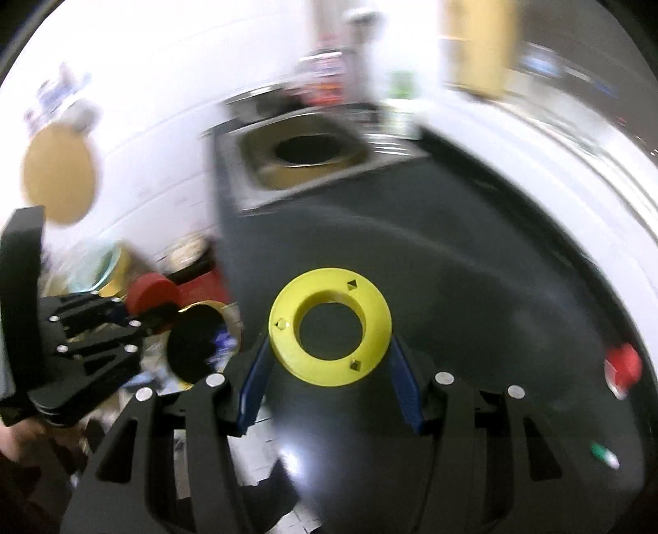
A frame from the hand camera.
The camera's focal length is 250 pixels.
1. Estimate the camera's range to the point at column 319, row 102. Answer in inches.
29.1 in
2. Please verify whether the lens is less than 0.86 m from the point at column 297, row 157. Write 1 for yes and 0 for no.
1
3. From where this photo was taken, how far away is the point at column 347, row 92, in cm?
69.9 cm
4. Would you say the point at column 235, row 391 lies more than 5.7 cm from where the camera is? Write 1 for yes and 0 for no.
1
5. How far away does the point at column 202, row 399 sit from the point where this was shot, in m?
0.066 m
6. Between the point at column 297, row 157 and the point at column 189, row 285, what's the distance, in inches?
30.9 in
